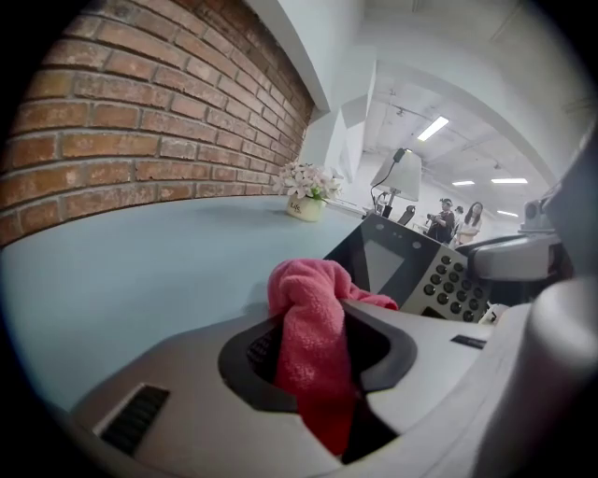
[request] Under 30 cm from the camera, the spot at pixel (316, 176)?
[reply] no
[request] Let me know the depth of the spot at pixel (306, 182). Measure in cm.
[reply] 37.2
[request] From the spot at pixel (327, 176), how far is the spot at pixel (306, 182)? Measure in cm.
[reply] 8.7
